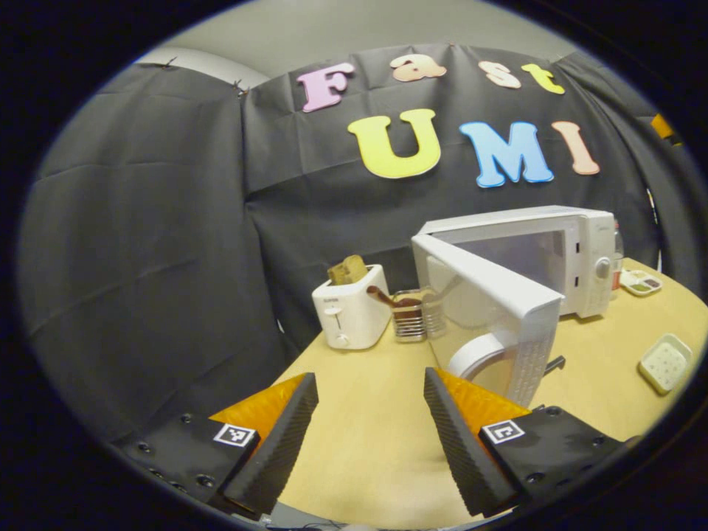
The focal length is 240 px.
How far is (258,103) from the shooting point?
874mm

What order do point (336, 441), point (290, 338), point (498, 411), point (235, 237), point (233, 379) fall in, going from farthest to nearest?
point (290, 338)
point (235, 237)
point (233, 379)
point (336, 441)
point (498, 411)

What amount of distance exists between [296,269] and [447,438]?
89.5 centimetres

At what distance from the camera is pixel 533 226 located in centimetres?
35.0

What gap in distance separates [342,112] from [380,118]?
0.592 feet

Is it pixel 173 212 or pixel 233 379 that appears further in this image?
pixel 233 379

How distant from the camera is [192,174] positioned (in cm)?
65.1

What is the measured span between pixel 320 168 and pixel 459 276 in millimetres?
820

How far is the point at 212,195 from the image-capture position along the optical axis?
0.730 m

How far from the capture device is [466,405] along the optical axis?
0.087m

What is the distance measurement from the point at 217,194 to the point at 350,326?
0.722m

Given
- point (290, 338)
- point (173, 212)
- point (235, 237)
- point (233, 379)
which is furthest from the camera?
point (290, 338)

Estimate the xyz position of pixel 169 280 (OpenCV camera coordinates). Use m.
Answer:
(-0.572, 0.050, 0.567)

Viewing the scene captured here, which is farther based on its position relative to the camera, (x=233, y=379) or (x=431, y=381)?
(x=233, y=379)

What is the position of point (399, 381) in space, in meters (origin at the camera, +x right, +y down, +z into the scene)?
(0.084, 0.252, 0.395)

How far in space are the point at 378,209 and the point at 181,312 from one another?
31.03 inches

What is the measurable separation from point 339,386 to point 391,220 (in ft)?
2.113

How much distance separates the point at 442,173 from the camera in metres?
0.776

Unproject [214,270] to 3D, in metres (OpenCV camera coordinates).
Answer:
(-0.483, 0.017, 0.718)

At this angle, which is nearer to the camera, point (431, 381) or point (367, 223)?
point (431, 381)

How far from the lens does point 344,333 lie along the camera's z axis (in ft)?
1.769

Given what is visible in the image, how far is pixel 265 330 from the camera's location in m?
0.858

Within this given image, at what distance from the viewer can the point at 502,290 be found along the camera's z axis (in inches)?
5.32
